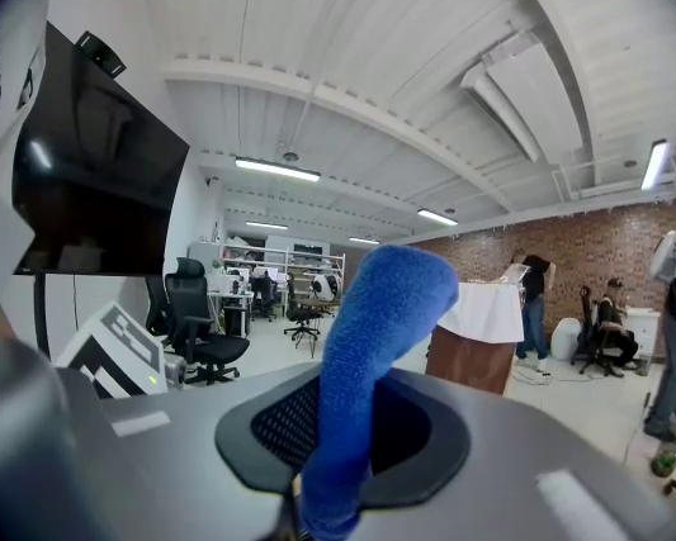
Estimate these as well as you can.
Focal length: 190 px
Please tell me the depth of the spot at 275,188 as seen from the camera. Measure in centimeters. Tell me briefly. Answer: The z-distance from the camera to the spot at 275,188 is 358.1 centimeters.
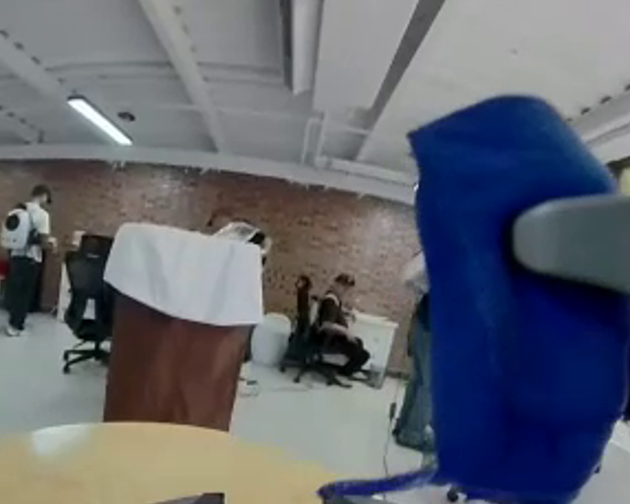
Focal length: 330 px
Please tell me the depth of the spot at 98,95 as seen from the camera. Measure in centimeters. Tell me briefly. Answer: The z-distance from the camera to the spot at 98,95 is 324.1 centimeters.
